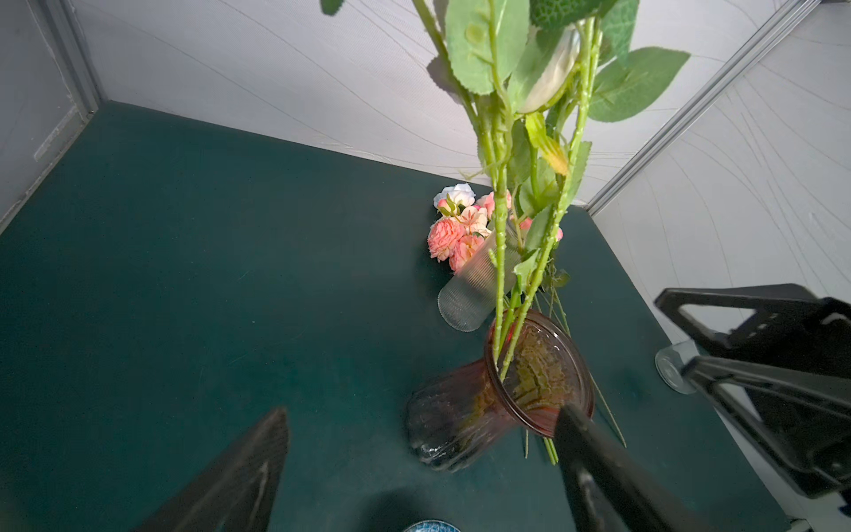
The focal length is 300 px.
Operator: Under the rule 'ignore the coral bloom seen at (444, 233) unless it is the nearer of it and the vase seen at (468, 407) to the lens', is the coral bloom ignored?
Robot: yes
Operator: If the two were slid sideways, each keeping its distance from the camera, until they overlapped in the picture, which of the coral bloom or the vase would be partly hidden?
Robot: the coral bloom
